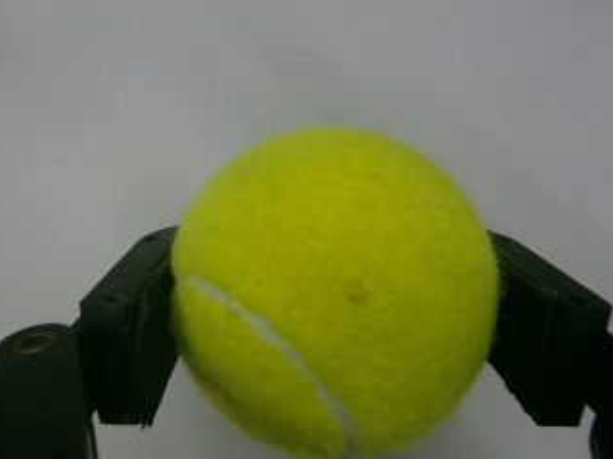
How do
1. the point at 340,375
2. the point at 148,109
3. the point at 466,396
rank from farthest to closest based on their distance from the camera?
the point at 148,109 > the point at 466,396 > the point at 340,375

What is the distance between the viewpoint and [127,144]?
16.1cm

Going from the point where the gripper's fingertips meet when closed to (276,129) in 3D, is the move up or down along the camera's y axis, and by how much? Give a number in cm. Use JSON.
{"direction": "up", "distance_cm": 4.6}

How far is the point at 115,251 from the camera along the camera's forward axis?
0.149 meters

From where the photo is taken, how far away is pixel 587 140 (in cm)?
17.1

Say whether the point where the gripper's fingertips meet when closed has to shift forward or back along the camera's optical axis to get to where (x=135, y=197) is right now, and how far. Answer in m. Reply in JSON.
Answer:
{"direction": "forward", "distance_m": 0.042}

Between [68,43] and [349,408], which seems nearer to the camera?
[349,408]

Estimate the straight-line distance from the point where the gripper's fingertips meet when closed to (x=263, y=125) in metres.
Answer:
0.075

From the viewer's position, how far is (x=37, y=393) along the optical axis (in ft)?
0.173

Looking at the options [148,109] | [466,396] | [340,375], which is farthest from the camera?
[148,109]

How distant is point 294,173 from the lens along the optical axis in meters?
0.073

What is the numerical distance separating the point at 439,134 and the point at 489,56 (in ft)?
0.148

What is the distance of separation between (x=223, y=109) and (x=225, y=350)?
121 mm

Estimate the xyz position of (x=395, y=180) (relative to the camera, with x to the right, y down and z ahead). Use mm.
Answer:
(16, -9, 74)

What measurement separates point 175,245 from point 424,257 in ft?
0.154

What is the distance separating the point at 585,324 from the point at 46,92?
19.4cm

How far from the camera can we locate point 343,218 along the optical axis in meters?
0.069

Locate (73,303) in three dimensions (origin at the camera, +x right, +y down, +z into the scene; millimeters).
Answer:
(-82, 26, 143)

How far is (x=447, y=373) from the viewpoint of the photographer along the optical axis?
0.229 ft

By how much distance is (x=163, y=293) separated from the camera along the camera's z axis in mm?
78

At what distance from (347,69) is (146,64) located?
8.4cm

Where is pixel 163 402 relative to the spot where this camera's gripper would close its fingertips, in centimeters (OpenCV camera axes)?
(-5.1, 5.1, 2.3)

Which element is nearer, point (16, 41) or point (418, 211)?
point (418, 211)

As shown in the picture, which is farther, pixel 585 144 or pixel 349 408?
pixel 585 144

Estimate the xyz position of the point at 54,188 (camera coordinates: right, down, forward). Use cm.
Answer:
(-9.6, -1.6, 15.5)

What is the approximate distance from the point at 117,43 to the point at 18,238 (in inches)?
3.56

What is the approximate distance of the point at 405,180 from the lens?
7.4cm
